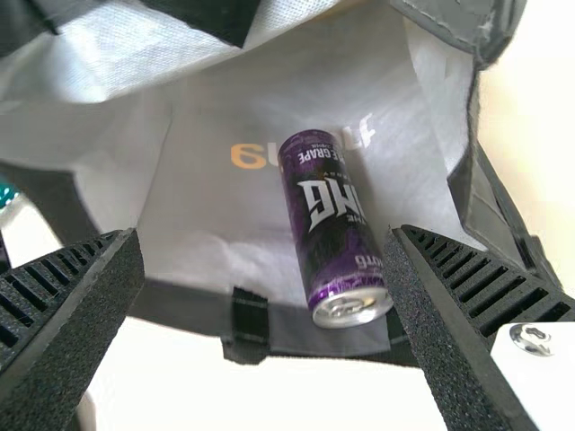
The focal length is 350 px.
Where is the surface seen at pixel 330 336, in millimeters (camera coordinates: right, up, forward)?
(30, -86, 251)

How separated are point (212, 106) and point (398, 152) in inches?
8.03

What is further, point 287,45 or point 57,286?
point 287,45

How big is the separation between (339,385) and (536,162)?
0.24m

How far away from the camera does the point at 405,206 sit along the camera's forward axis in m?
0.31

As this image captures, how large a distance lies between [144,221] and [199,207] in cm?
4.7

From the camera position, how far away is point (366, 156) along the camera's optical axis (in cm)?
34.5

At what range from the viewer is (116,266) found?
96mm

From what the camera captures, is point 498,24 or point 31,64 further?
point 31,64

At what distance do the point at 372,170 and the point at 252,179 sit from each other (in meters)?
0.11

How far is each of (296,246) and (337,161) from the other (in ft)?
0.26

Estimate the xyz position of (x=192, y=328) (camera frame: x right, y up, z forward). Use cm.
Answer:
(-5.5, -6.5, 20.2)

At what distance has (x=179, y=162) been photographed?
30.4 centimetres

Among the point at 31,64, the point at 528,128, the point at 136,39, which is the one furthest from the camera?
the point at 528,128

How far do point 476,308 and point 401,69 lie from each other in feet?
1.18

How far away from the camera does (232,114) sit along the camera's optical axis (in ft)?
1.27

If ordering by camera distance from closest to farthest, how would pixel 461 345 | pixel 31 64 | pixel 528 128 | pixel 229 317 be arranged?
pixel 461 345
pixel 31 64
pixel 229 317
pixel 528 128

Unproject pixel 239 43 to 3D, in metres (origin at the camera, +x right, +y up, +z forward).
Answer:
(-0.019, 0.066, 0.135)

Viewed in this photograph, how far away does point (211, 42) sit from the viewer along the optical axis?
0.14 meters

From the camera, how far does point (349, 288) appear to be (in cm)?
21.3

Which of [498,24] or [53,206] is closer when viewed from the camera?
[498,24]

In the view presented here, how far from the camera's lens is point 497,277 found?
0.268ft

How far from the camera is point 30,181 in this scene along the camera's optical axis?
0.486ft
